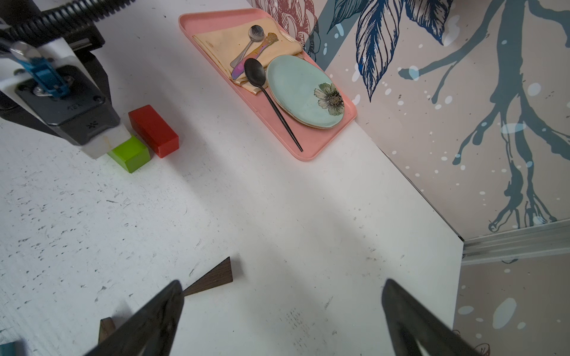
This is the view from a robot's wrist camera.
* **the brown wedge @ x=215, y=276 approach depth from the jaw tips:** 87 millimetres
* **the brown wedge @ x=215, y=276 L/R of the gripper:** Left
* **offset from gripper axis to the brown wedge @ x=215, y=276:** Left: 76 millimetres and down: 102 millimetres
